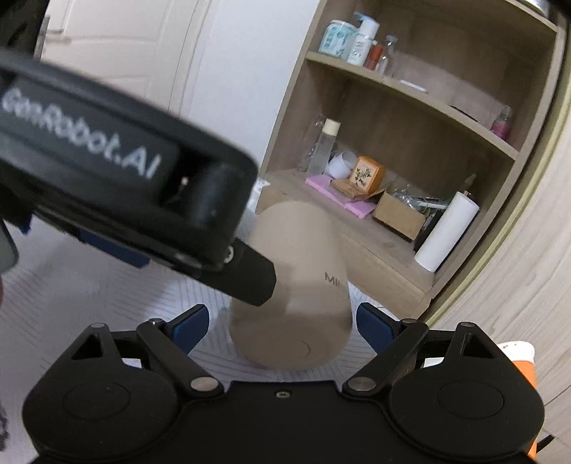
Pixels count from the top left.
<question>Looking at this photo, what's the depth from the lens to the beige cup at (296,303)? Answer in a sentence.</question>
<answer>From where the picture was taken, the beige cup at (296,303) is about 10.6 centimeters away.</answer>
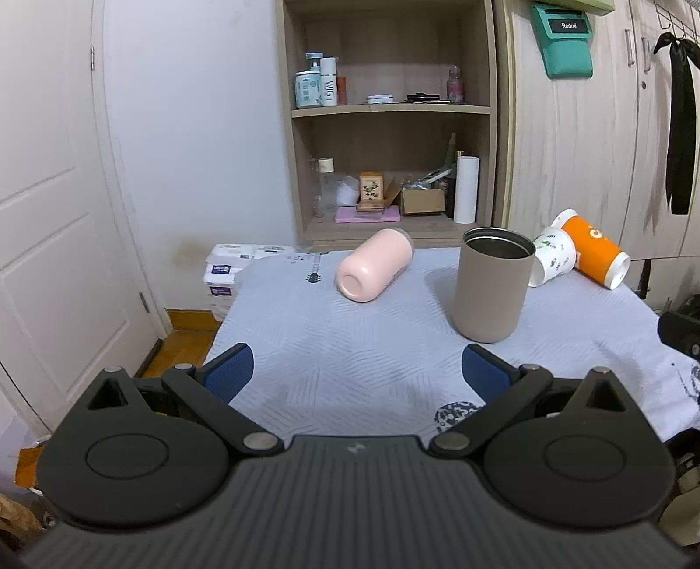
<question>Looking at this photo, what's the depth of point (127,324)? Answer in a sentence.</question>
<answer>From where the picture was taken, point (127,324) is about 115.0 centimeters away.</answer>
